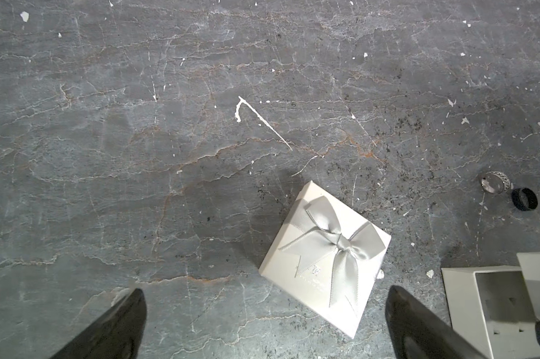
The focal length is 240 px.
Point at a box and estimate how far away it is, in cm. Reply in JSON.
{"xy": [307, 285], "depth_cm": 16.7}
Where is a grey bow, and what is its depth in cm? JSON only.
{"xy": [321, 239], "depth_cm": 17.4}
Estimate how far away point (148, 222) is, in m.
0.191
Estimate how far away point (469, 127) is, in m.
0.276
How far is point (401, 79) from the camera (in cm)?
27.7
